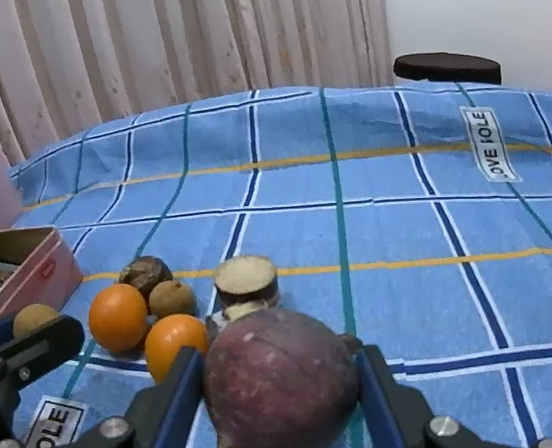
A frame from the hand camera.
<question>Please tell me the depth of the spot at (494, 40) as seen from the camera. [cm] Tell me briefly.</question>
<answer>I'd estimate 191.0 cm.</answer>
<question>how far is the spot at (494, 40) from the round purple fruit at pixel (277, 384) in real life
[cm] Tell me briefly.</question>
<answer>Approximately 259.7 cm.</answer>
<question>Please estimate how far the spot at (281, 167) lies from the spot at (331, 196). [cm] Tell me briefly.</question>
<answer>7.8 cm</answer>
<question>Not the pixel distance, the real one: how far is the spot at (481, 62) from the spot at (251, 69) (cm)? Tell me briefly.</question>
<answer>Looks like 127.3 cm.</answer>
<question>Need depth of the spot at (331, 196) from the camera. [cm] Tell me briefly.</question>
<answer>Depth: 30.4 cm.</answer>
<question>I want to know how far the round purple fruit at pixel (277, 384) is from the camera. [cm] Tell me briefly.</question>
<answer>Estimated at 9.0 cm.</answer>
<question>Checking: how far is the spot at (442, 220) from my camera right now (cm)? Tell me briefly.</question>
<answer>Maybe 25.2 cm.</answer>
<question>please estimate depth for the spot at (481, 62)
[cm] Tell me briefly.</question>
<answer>Maybe 172.5 cm.</answer>
